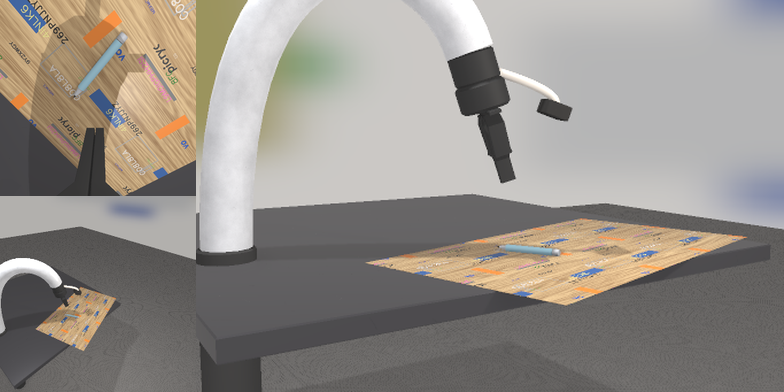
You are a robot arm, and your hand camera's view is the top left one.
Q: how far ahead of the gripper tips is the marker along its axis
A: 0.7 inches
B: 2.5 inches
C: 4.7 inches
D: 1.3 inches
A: C
